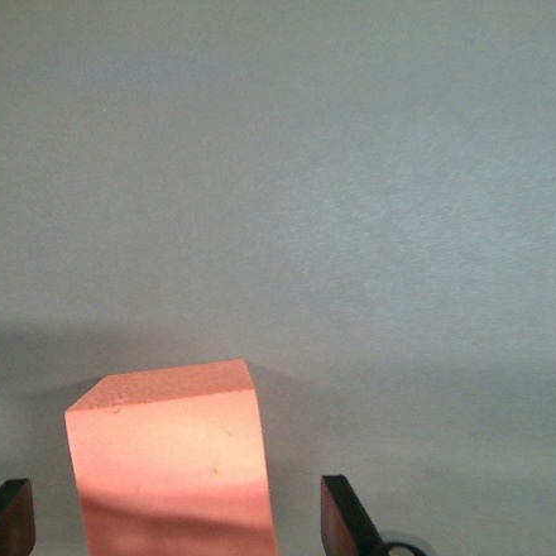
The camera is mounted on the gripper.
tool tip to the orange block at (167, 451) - 0.02 metres.
